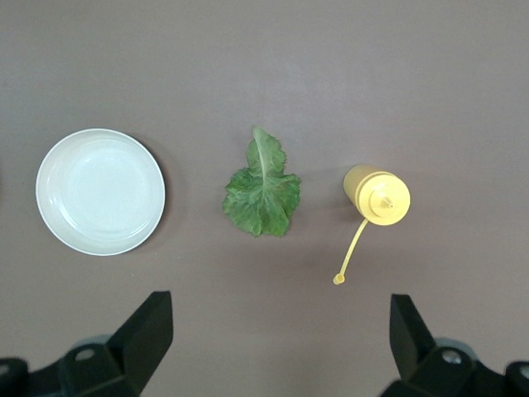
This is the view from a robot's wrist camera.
Question: If the yellow squeeze bottle at x=378, y=193 were shoved straight away from the green lettuce leaf, which way would it slide in the camera's view, left or right?
Answer: right

Question: After turning this image a quarter turn counterclockwise, is the yellow squeeze bottle at x=378, y=193 below or above the green lettuce leaf?
Answer: above

